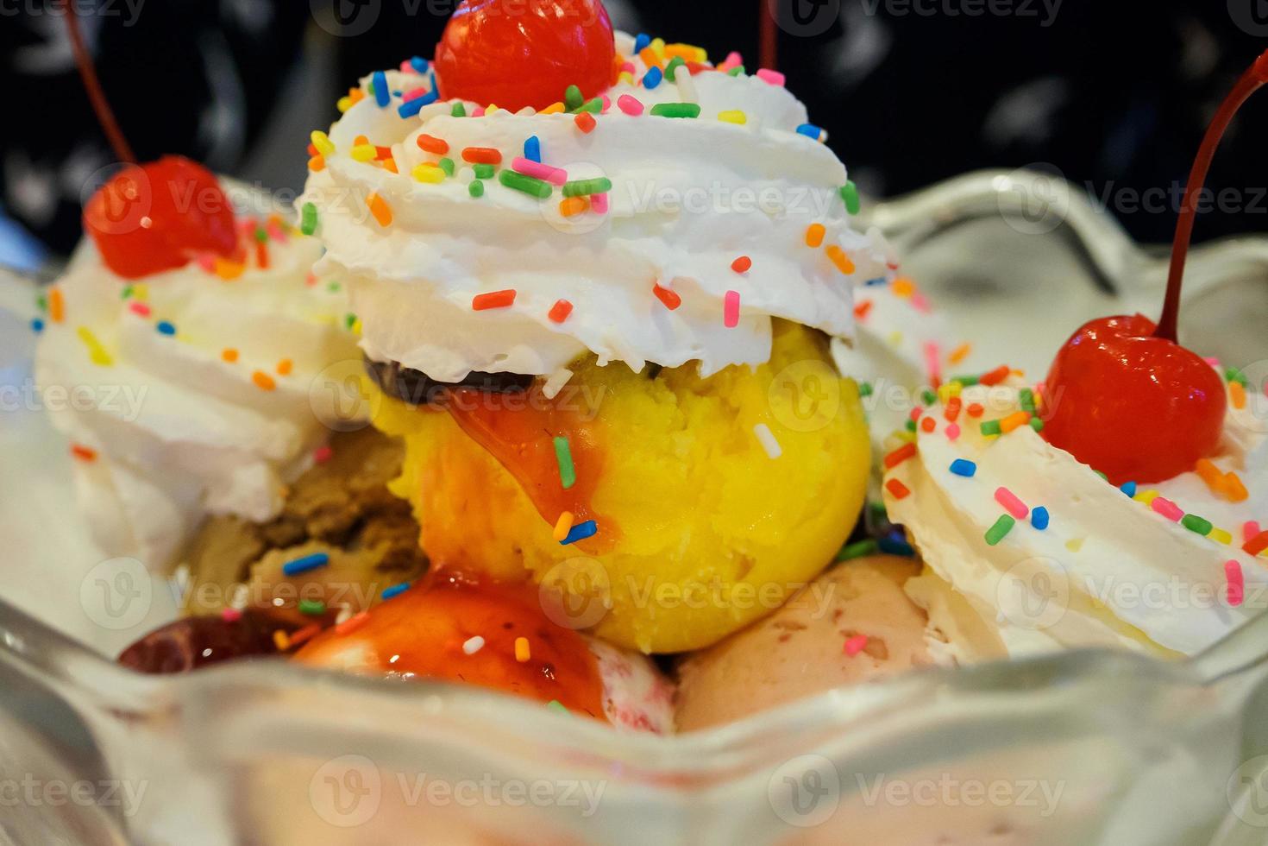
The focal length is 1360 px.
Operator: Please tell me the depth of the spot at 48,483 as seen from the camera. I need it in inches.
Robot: approx. 8.3 inches
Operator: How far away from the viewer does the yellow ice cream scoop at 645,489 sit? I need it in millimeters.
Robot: approx. 158 millimeters
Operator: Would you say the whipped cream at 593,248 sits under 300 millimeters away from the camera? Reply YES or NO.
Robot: YES
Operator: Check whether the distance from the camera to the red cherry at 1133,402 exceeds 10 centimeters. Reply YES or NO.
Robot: YES
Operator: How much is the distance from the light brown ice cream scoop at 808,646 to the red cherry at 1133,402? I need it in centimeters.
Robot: approx. 4.6 centimeters
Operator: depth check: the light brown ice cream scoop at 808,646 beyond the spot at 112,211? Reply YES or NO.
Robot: NO
